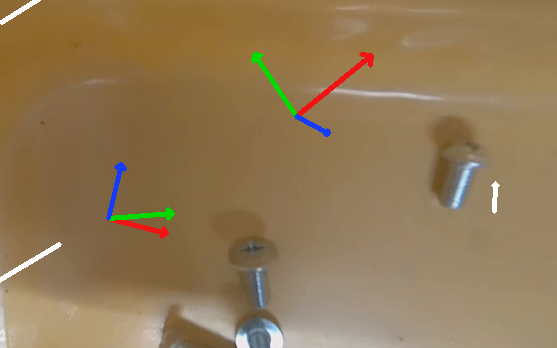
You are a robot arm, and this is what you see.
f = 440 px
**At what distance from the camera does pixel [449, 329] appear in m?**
0.120 meters

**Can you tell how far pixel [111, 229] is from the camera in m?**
0.103 meters

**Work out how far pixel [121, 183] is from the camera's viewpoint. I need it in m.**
0.101 meters

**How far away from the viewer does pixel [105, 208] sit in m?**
0.102 meters

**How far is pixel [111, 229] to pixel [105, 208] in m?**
0.005 meters

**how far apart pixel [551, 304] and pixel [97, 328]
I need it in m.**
0.111 meters

